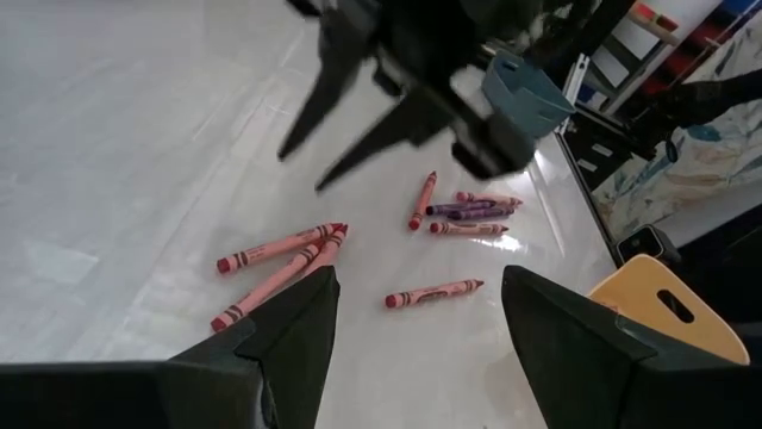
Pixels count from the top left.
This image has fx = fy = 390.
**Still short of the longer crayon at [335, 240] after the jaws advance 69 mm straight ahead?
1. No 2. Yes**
2

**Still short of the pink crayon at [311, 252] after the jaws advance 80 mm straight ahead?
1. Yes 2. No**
1

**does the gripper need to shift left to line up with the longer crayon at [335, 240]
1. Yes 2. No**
1

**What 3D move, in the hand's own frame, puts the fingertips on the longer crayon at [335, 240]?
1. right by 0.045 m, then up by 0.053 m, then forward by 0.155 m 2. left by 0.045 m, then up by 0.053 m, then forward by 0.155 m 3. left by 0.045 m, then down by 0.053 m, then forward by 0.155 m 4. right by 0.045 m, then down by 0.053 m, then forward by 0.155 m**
3

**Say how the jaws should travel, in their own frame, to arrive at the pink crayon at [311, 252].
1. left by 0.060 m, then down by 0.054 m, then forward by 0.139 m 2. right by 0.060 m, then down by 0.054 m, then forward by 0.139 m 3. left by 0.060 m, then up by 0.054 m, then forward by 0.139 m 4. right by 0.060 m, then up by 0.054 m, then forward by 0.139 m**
1

